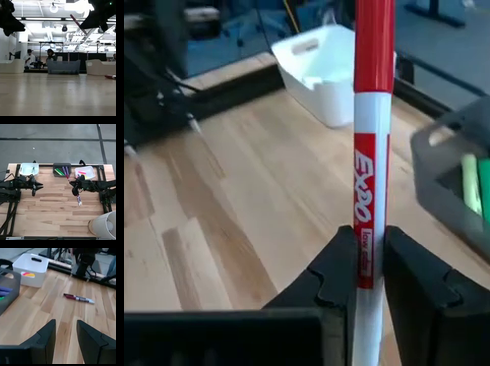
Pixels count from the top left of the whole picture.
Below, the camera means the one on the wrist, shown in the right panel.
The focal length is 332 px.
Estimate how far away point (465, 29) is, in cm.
279.8
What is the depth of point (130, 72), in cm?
25.5
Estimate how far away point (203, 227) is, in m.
0.399
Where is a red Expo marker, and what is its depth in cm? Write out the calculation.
Position in the image: (372, 112)
Edge pixels: (354, 182), (388, 183)
Span in pixels = √((388 - 354)² + (183 - 182)²) = 34 px
True span ≈ 1.0 cm
Distance from the camera = focal length · true span / span in pixels = 332 · 1.0 / 34 = 9.8 cm
